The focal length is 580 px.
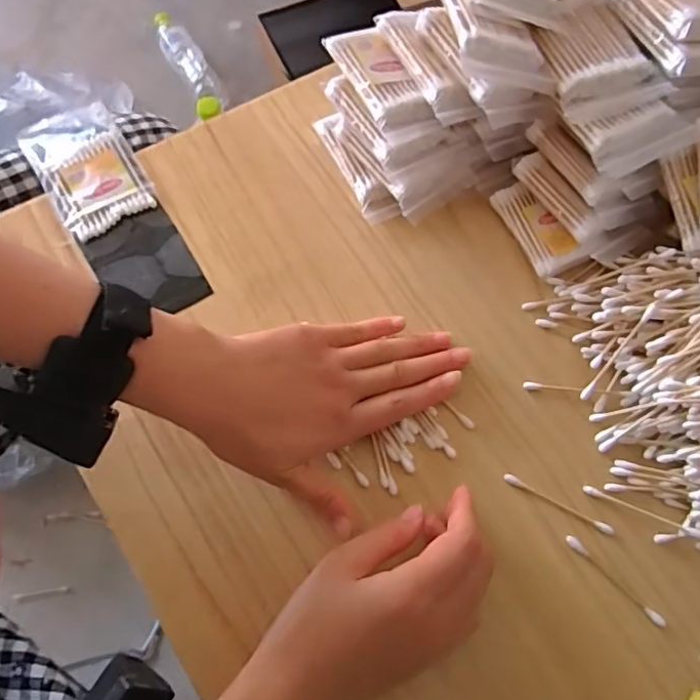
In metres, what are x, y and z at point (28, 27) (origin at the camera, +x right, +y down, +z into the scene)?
(-0.635, -0.635, 1.222)

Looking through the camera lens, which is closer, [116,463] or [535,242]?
[116,463]

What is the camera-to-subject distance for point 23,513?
862 millimetres

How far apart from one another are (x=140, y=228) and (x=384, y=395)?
0.21 m

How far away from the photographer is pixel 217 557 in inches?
13.40

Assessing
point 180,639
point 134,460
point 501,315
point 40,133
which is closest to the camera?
point 180,639

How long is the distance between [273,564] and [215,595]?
0.120 feet

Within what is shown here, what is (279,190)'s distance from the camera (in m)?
0.44

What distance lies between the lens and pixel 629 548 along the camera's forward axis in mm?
341

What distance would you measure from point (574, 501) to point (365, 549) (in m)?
0.14

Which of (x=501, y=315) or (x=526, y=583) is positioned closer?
(x=526, y=583)

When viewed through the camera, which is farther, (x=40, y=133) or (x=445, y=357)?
(x=40, y=133)

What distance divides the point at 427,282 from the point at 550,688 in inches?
10.31

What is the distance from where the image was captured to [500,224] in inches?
16.68

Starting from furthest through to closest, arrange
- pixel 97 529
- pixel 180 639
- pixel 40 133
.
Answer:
pixel 97 529 → pixel 40 133 → pixel 180 639

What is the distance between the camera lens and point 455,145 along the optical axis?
16.08 inches

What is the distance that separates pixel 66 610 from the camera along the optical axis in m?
0.80

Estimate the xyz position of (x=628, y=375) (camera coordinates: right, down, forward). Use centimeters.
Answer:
(17.9, 1.7, 36.7)

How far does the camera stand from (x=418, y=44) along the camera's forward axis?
382 mm

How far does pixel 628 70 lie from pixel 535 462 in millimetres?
244

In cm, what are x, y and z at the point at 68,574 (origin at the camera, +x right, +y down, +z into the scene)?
(-40.4, 32.5, 83.8)

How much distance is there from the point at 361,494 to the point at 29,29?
1299mm

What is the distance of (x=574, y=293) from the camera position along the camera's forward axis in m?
0.39
